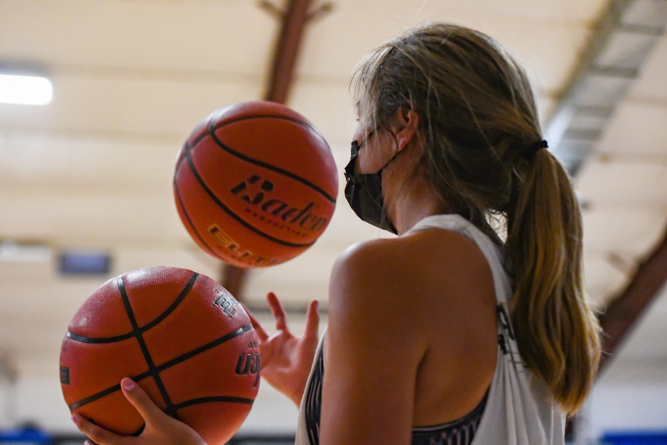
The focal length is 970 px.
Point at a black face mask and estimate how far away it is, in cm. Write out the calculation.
Pixel: (366, 191)
Opposite edges: (353, 142), (379, 227)
Size in pixels = sqrt((379 - 353)^2 + (227 - 142)^2) = 89 px
Real size: about 11.0 cm
Depth = focal length * real size / size in pixels = 970 * 11.0 / 89 = 119.9 cm
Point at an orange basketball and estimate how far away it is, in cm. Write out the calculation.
Pixel: (255, 184)
Opposite edges: (239, 265), (272, 103)
Size in pixels = sqrt((272 - 239)^2 + (265 - 103)^2) = 165 px
Real size: about 24.4 cm
Depth = focal length * real size / size in pixels = 970 * 24.4 / 165 = 143.4 cm
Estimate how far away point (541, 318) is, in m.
1.005
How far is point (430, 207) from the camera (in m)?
1.067
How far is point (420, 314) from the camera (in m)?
0.935
